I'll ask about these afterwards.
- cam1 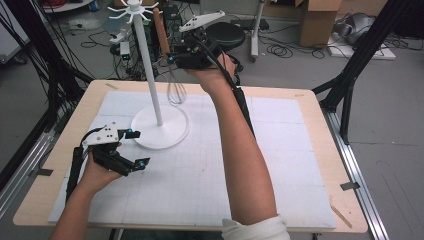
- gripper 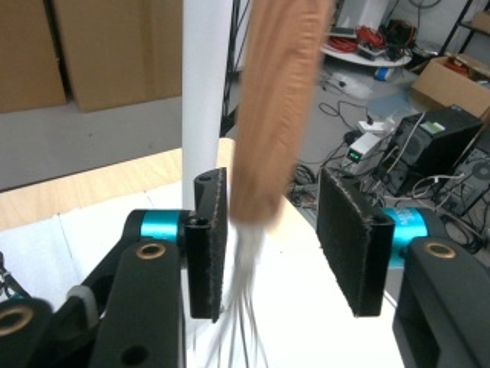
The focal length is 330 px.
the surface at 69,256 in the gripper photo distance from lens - 1.4 feet
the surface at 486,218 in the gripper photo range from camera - 5.3 feet
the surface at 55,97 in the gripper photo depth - 5.6 feet
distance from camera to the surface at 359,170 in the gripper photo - 5.3 feet
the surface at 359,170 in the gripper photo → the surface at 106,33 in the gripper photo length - 4.5 feet
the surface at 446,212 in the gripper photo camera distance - 5.2 feet
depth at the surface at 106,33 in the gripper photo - 5.0 feet
